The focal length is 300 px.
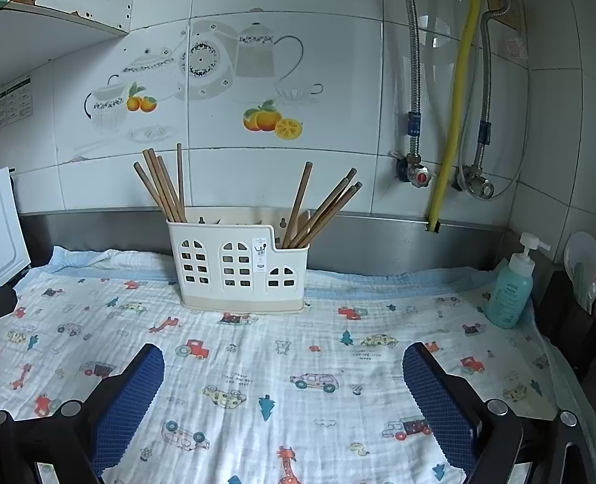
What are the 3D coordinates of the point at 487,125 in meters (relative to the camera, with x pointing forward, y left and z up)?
(0.415, -0.330, 0.208)

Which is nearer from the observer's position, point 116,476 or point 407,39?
point 116,476

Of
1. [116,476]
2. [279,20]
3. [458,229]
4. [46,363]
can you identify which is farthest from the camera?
[458,229]

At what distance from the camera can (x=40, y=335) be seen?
12.63 inches

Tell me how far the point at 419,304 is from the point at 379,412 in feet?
0.778

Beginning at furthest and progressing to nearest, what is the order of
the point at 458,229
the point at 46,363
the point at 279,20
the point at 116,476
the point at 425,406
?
the point at 458,229 → the point at 279,20 → the point at 46,363 → the point at 116,476 → the point at 425,406

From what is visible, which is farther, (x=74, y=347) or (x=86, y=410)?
(x=74, y=347)

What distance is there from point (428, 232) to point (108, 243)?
64.1 cm

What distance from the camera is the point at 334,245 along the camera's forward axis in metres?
0.538

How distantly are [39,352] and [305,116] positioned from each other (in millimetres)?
565

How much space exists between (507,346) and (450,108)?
41.7cm

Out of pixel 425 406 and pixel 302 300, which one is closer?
pixel 425 406

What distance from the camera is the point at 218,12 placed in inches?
15.40

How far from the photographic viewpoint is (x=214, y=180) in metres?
0.517

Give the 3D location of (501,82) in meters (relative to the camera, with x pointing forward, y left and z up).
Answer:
(0.422, -0.402, 0.320)

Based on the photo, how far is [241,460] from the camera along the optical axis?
0.724ft

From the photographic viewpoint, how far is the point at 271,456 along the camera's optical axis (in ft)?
0.747

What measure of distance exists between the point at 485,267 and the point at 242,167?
21.25 inches

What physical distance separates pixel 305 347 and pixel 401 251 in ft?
0.912

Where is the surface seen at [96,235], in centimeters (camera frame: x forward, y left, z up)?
(52.8, 42.5, 2.2)

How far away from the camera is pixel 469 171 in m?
0.474

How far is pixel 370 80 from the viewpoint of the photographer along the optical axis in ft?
1.460

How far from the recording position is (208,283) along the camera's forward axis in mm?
416
